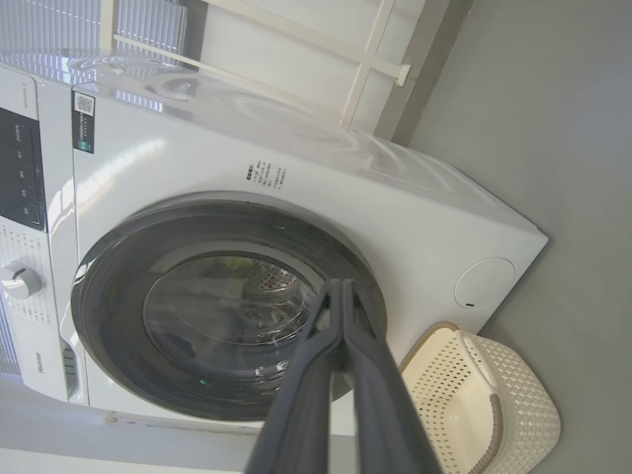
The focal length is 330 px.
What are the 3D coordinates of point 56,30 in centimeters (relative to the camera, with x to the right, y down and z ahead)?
(-77.8, -61.8, 96.5)

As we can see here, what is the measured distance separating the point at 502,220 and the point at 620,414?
265mm

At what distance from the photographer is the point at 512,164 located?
59.8cm

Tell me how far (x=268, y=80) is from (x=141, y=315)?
2.684 ft

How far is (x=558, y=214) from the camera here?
0.479 m

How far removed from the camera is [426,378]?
1.966ft

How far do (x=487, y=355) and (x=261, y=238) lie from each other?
340 mm

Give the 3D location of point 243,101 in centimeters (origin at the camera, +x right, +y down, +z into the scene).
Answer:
(-11.8, -22.2, 53.5)

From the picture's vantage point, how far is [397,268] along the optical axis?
1.573 feet

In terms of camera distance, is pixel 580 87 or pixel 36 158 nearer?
pixel 36 158

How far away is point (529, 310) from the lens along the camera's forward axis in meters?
0.493

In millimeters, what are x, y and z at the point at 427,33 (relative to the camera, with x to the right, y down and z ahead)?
(337, -614, 946)

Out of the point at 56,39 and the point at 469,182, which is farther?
the point at 56,39

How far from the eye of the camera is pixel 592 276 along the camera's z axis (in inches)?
16.12

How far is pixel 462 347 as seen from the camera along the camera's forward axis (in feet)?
1.395

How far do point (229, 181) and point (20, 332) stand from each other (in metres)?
0.439

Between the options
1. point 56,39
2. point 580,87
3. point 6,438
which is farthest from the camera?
point 6,438

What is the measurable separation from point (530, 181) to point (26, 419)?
215.5cm

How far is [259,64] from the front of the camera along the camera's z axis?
1001mm

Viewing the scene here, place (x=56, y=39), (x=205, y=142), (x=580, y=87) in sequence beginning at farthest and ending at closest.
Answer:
(x=56, y=39) > (x=580, y=87) > (x=205, y=142)

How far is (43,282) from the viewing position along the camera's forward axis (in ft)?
1.545

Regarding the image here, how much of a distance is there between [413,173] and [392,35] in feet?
2.410

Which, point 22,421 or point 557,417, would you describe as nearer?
point 557,417
